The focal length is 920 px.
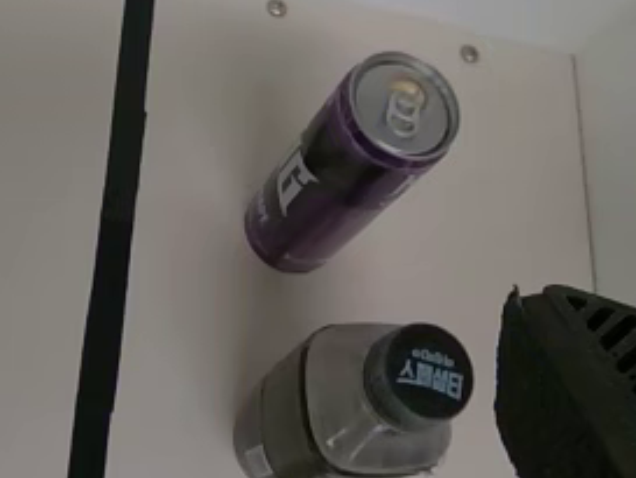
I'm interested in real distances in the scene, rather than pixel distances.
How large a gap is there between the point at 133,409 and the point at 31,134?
16.4 cm

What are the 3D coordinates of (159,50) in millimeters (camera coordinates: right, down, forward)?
(-97, -114, 553)

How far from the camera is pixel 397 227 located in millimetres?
570

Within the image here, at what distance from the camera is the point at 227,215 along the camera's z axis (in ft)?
1.738

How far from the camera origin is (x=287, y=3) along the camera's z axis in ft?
1.972

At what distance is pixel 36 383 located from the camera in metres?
0.456

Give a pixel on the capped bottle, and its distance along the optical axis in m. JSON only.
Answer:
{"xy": [350, 411], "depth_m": 0.366}

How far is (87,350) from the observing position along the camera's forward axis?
0.471 metres

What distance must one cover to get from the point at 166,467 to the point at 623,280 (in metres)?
0.310

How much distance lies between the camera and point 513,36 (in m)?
0.658

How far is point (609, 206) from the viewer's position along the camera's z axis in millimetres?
613

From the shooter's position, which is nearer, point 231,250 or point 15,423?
point 15,423

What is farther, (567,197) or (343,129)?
(567,197)

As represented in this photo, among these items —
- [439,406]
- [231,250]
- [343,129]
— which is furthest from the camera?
[231,250]

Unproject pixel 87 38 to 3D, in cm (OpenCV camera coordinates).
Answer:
(-13.8, -11.9, 53.8)

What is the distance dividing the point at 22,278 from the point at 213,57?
18.6 cm

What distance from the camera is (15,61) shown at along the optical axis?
51.6 centimetres

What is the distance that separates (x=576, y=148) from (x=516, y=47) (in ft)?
0.273
